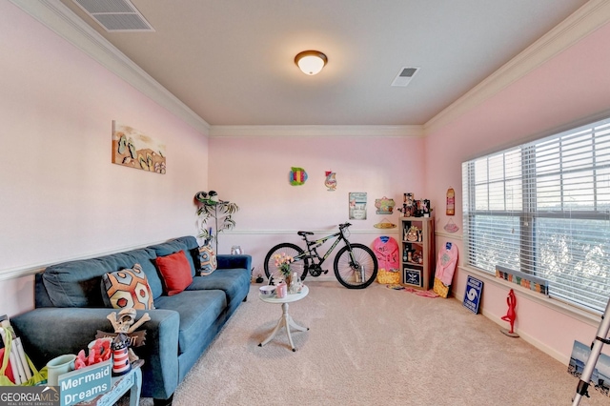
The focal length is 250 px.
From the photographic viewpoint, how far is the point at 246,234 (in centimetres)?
439

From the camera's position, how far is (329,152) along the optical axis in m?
4.43

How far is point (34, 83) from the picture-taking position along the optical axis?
5.62ft

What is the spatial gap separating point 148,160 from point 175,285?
4.74ft

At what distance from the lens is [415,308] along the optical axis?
315 centimetres

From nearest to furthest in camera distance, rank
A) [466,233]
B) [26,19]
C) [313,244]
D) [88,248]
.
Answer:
[26,19] → [88,248] → [466,233] → [313,244]

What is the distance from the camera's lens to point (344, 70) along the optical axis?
2.59 metres

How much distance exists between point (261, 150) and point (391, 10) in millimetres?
3006

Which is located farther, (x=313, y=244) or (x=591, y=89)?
(x=313, y=244)

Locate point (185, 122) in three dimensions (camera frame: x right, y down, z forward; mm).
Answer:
(-1765, -1188, 3652)

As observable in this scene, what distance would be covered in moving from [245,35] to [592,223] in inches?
122

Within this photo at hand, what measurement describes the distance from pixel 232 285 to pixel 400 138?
366 cm

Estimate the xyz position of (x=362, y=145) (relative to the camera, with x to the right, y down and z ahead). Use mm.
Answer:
(1034, -1034, 4438)

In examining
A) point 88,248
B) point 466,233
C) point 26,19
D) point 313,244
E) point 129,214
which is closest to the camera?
point 26,19

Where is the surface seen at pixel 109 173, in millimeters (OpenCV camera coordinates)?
(-1834, -272, 2318)

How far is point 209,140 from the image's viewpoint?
4.44 meters

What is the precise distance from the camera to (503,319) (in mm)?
2586

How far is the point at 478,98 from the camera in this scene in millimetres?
2977

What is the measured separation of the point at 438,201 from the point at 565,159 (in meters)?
1.94

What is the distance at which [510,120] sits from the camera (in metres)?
2.56

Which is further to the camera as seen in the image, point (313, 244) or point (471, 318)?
point (313, 244)

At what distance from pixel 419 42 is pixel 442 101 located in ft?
4.98

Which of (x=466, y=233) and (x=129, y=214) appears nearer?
(x=129, y=214)
